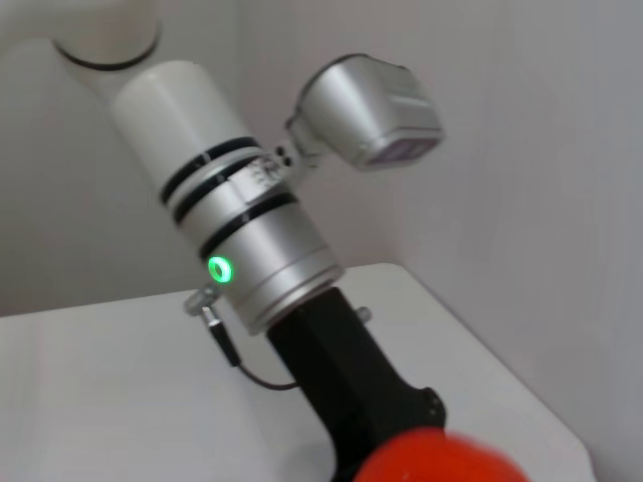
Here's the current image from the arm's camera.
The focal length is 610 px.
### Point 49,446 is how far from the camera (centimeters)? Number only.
53.7

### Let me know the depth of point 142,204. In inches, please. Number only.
55.9

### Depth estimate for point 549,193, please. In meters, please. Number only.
0.575

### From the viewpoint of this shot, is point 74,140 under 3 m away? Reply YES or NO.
YES

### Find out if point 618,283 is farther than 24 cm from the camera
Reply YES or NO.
YES

